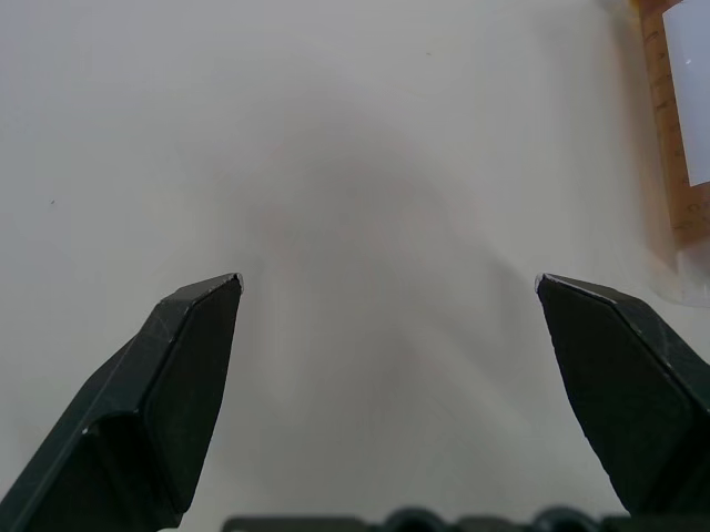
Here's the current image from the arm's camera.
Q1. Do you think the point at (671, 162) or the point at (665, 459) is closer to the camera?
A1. The point at (665, 459)

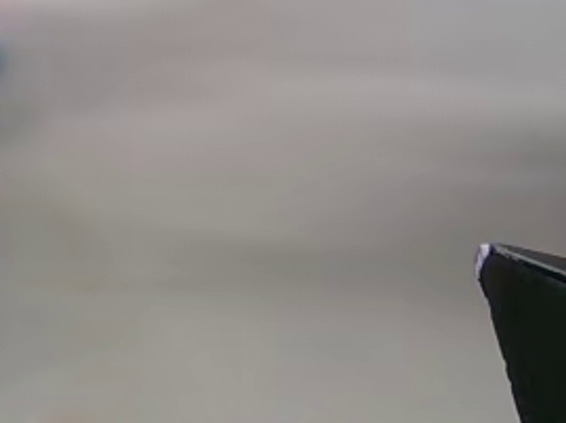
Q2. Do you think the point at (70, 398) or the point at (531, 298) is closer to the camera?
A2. The point at (531, 298)

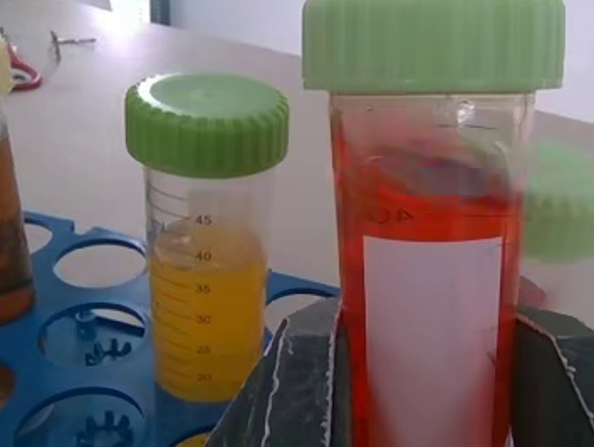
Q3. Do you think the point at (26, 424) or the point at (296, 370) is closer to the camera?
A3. The point at (296, 370)

